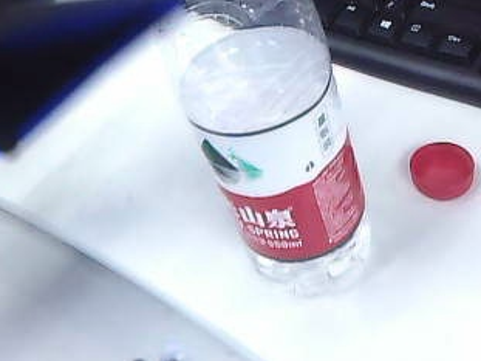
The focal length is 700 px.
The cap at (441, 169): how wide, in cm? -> Roughly 3.3 centimetres.
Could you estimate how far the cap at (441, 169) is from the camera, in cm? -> The camera is 37.3 centimetres from the cap at (441, 169).
